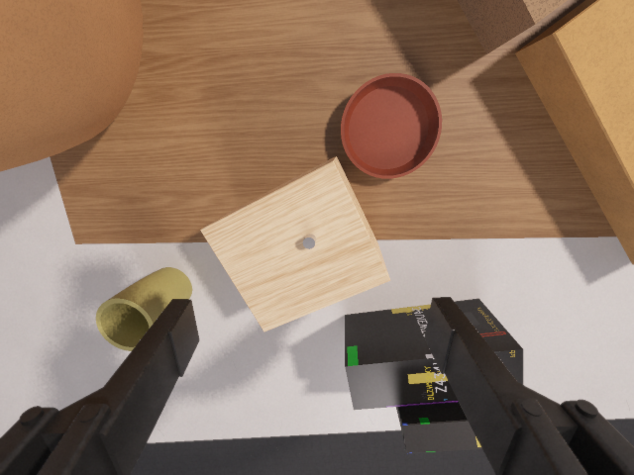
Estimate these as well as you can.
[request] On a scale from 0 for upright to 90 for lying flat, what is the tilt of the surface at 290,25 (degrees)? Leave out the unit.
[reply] 90
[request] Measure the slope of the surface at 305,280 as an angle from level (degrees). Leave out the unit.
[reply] 0
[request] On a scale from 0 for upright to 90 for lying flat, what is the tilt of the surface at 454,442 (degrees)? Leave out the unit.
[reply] 63
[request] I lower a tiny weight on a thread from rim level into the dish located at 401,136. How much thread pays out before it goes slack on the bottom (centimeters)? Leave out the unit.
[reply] 1.2
